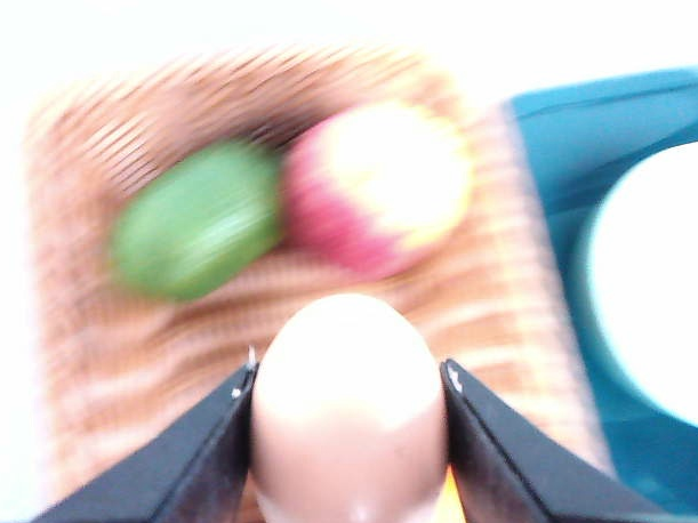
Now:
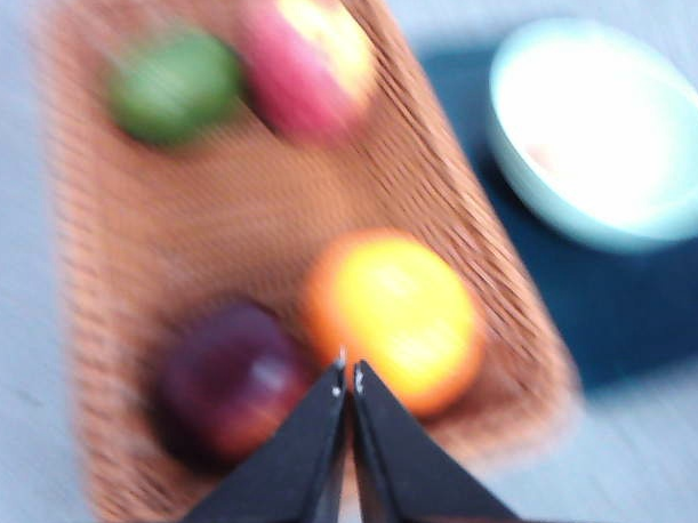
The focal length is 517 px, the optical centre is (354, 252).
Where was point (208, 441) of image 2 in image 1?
out of view
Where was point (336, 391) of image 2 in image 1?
on the gripper
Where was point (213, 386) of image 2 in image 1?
out of view
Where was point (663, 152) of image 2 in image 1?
out of view
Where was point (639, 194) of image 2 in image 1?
out of view
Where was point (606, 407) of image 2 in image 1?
out of view
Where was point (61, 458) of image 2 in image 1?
out of view
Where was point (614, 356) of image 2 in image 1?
out of view
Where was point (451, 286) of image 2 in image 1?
out of view
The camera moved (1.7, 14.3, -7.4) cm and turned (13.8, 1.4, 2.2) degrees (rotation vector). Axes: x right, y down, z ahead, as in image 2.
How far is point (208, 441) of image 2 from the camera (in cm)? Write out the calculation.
Same point in image 1: out of view, so can't triangulate
Depth by eye ≈ 20.1 cm
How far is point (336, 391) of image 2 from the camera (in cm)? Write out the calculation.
Same point in image 1: it moves with the camera, so can't triangulate
Depth by eye ≈ 10.8 cm
